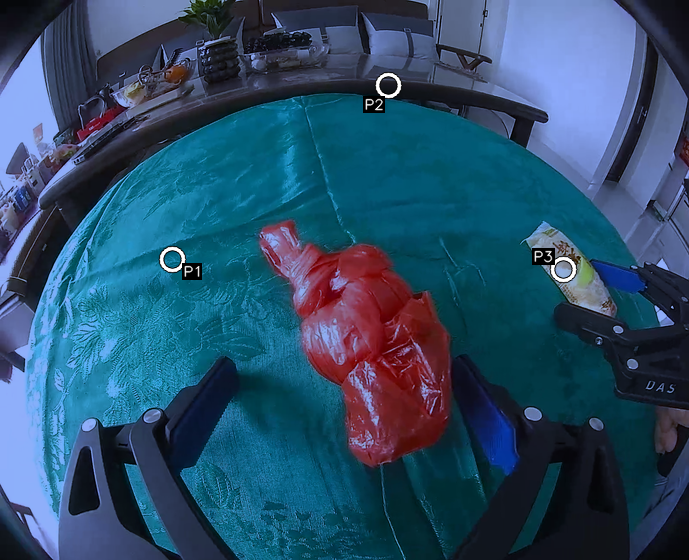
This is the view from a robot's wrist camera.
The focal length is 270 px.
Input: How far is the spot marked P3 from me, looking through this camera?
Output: Approximately 13.4cm.
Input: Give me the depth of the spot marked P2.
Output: Approximately 37.0cm.
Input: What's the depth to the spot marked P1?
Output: Approximately 15.0cm.
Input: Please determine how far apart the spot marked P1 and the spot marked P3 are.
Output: Approximately 26.5cm.
